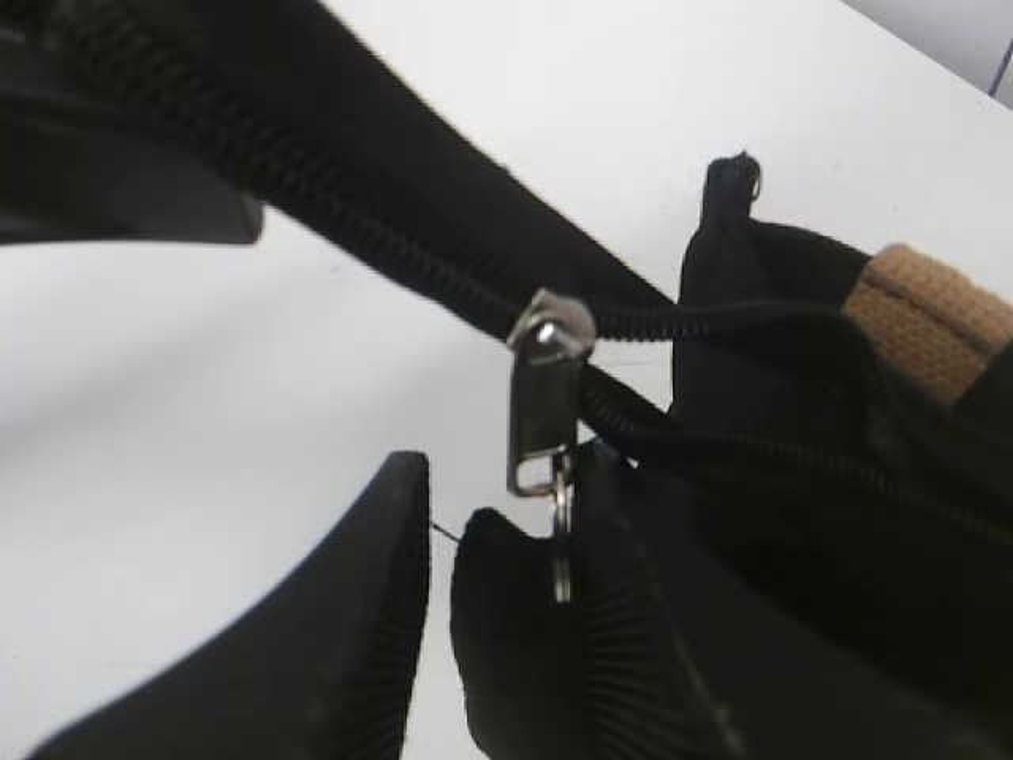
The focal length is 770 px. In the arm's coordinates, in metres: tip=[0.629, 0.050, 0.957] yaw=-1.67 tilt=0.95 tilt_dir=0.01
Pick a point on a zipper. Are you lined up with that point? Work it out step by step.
Zipper: at (546, 398)
Going straight down, the gripper lands at: (569, 655)
Offset right in the image ≈ 0.009 m (measured in the arm's xy plane; from this camera angle, the point appears left of the landing spot)
Offset up in the image ≈ 0.010 m
Image right, in the arm's axes = (cos(yaw), sin(yaw)) = (cos(-1.67), sin(-1.67)) = (-0.099, -0.995)
Image up, in the arm's axes = (-sin(yaw), cos(yaw)) = (0.995, -0.099)
Move = offset right · image right + offset up · image up = 0.009 · (-0.099, -0.995) + 0.010 · (0.995, -0.099) = (0.009, -0.010) m
Target = tip + move = (0.629, 0.050) + (0.009, -0.010) = (0.638, 0.040) m
Distance to move = √(0.009² + (-0.010)²) = 0.013 m
Lined up (within 0.02 m)? 0.013 < 0.02, so yes
